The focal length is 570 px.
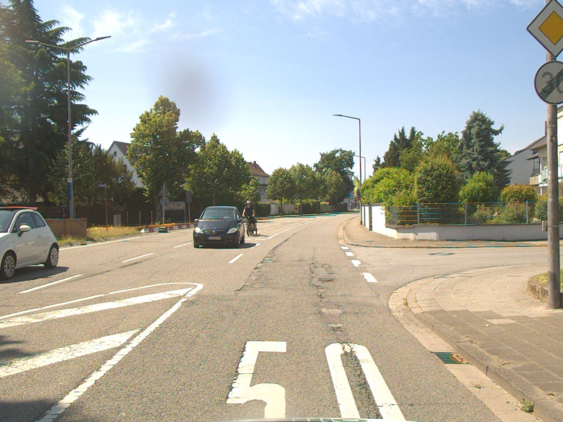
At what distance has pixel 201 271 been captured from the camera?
14.0 metres

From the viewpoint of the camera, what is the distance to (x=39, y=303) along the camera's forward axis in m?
9.46

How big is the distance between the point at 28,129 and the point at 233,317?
4137 cm

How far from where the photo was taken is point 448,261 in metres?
15.3

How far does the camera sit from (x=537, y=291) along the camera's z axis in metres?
9.01

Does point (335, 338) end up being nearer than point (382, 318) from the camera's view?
Yes

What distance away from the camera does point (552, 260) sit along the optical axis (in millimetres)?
15015

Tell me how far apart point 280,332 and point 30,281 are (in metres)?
7.32

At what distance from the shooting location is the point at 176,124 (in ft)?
161

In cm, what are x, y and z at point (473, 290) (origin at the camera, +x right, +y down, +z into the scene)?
(338, 134, 996)

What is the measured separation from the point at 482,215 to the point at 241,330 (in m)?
19.1

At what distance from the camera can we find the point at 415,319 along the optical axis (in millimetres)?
8320

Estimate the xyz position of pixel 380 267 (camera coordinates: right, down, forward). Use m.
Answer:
(2.52, 1.38, 14.44)

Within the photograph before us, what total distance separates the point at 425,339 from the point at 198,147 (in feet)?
161

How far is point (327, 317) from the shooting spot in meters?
8.26

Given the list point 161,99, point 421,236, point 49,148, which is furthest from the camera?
point 161,99

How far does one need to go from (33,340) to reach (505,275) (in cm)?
893

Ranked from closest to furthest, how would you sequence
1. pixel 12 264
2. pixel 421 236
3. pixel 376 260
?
pixel 12 264
pixel 376 260
pixel 421 236

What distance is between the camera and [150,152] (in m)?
50.1

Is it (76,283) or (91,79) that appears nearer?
(76,283)

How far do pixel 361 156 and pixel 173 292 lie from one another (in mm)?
37721

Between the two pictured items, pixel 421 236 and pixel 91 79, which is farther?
pixel 91 79

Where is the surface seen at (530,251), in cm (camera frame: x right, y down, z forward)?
(757, 117, 1713)
